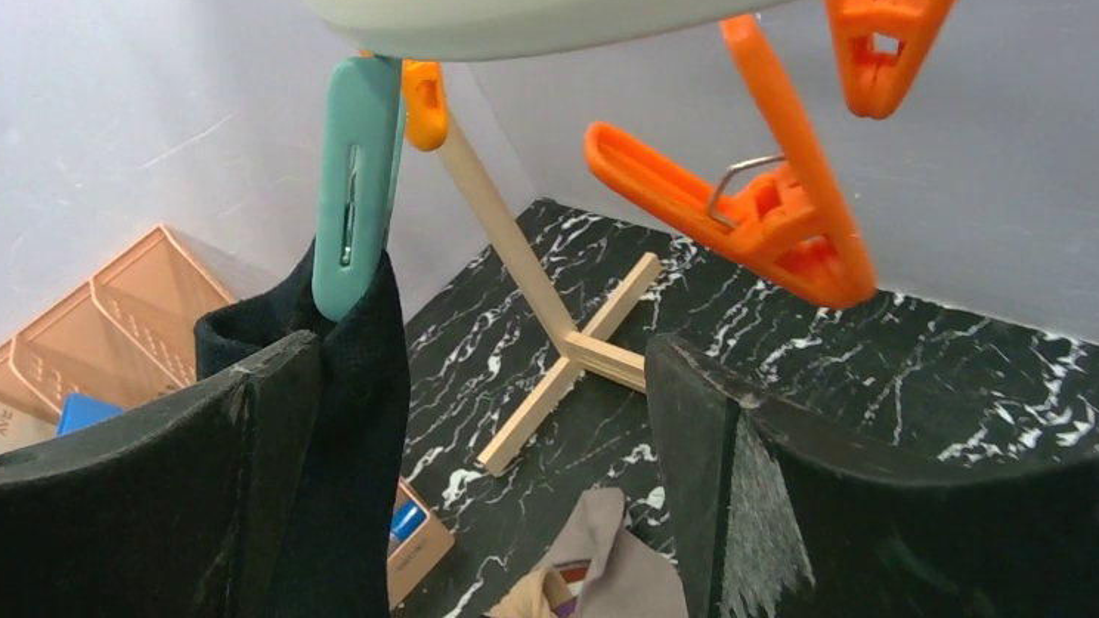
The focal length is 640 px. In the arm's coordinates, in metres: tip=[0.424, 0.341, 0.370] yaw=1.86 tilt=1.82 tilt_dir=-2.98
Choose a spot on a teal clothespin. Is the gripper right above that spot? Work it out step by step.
Teal clothespin: at (358, 191)
Going straight down, the gripper lands: below the picture
Error right in the picture: about -0.006 m
Error up in the picture: about 0.007 m
Picture right, in the arm's axes = (cos(yaw), sin(yaw)) = (cos(1.86), sin(1.86)) = (-0.285, 0.958)
Picture up, in the arm's axes = (-sin(yaw), cos(yaw)) = (-0.958, -0.285)
Move = error right * picture right + error up * picture up = -0.006 * (-0.285, 0.958) + 0.007 * (-0.958, -0.285) = (-0.005, -0.008) m
Goal = tip + move = (0.424, 0.341) + (-0.005, -0.008) = (0.419, 0.333) m
Length of the move = sqrt((-0.005)^2 + (-0.008)^2) = 0.009 m
Lined up (within 0.02 m)? 0.009 < 0.02, so yes
